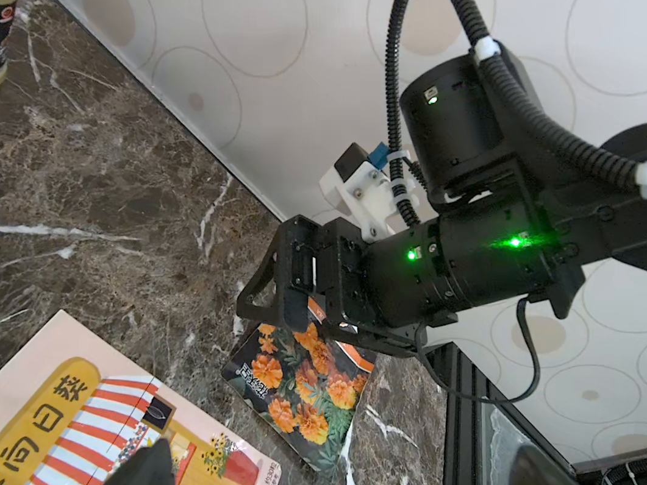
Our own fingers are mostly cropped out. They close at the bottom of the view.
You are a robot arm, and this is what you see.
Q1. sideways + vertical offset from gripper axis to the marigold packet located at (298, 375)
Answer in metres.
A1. Aligning the claw with the marigold packet located at (298, 375) in the tool frame takes 0.030 metres to the left and 0.156 metres down.

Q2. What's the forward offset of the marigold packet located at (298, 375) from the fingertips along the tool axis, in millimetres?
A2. Around 186 millimetres to go.

